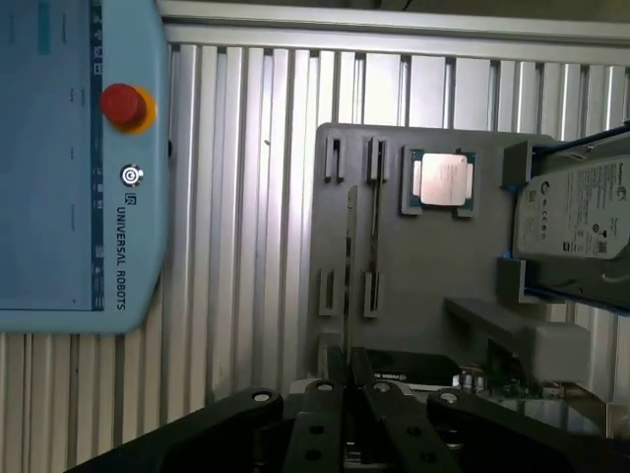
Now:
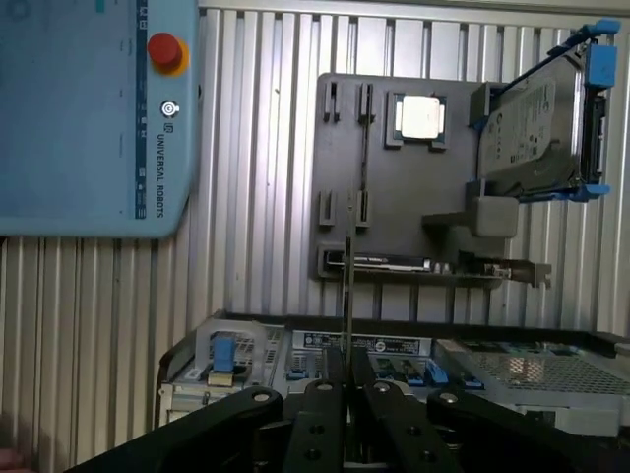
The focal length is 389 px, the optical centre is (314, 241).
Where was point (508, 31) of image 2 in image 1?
[549, 68]
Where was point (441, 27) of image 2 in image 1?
[467, 64]
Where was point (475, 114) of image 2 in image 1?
[512, 178]
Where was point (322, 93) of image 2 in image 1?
[322, 149]
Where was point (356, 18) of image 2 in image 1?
[364, 54]
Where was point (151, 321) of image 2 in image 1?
[116, 424]
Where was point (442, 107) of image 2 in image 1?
[470, 167]
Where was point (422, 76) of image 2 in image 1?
[444, 124]
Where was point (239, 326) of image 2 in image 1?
out of view
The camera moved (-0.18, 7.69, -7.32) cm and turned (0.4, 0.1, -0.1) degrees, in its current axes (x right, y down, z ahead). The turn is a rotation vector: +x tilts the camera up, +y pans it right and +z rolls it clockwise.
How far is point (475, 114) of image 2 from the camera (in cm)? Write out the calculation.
In image 1: (512, 178)
Lens distortion: small
Corrected for the turn = (512, 178) rotated by (-0.4, -0.1, 0.1) degrees = (511, 181)
Shift in y = 181 - 114 = 67 px
Pixels from centre = 181 - 241 = -60 px
Depth = (focal length · move down - pixels from centre · move ahead) / shift = (389 · 7.69 - (-60) · (-7.32)) / 67 = (2991.41 - 439.2) / 67 = 2552.21 / 67 = 38.1 cm
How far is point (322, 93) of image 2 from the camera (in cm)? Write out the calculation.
In image 1: (322, 149)
Lens distortion: small
Corrected for the turn = (322, 149) rotated by (-0.4, -0.1, 0.1) degrees = (321, 152)
Shift in y = 152 - 93 = 59 px
Pixels from centre = 152 - 241 = -89 px
Depth = (focal length · move down - pixels from centre · move ahead) / shift = (389 · 7.69 - (-89) · (-7.32)) / 59 = (2991.41 - 651.48) / 59 = 2339.93 / 59 = 39.7 cm
